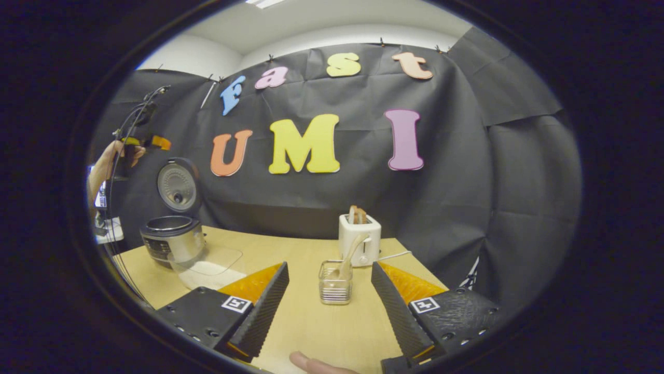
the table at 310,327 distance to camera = 0.255 m
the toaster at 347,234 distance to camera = 0.527 m
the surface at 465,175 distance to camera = 0.616 m
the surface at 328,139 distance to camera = 0.735 m
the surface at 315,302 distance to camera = 0.347 m
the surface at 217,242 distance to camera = 0.670 m
